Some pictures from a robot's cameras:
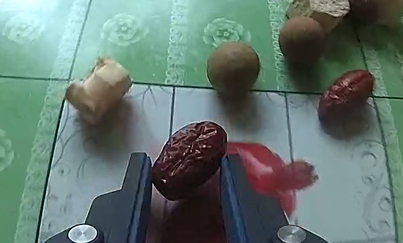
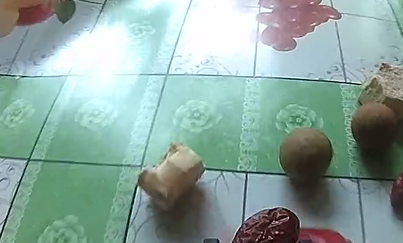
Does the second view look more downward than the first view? No
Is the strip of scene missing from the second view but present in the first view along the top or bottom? Bottom
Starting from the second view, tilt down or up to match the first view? Down
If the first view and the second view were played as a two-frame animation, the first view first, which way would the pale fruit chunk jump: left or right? Right
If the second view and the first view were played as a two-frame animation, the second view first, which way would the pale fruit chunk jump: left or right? Left
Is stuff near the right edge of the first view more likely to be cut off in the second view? Yes
